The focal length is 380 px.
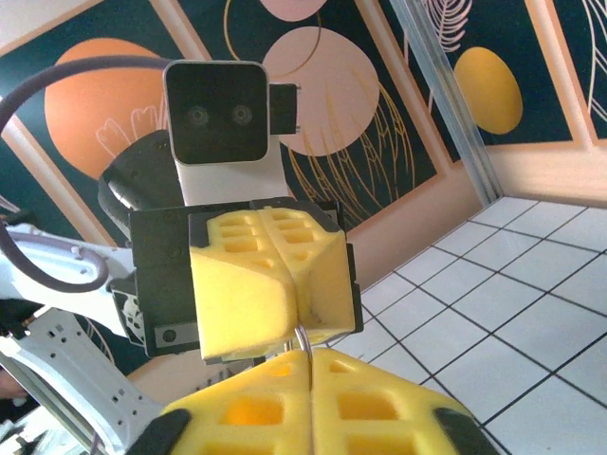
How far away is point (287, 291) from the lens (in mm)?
96

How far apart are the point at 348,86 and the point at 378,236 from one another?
32.7 cm

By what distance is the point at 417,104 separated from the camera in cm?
81.0

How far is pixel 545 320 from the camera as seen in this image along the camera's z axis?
47.9cm

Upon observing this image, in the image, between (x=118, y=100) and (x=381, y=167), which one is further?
(x=381, y=167)

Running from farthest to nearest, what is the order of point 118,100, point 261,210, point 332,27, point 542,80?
point 332,27 → point 118,100 → point 542,80 → point 261,210

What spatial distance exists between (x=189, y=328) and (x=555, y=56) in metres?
0.661

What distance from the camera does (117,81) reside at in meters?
0.678

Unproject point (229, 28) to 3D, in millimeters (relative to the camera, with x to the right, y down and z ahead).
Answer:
(-141, -384, 705)

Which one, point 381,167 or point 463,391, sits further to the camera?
point 381,167

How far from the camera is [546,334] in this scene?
46.2 centimetres

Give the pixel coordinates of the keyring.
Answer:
[303, 336]

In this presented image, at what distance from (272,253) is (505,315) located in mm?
519

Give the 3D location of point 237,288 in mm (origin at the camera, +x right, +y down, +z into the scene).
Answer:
(-18, 16, 103)

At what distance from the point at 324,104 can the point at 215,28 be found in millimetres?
251

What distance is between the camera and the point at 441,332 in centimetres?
56.4

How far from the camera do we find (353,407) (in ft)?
0.227

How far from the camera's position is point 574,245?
1.865 ft
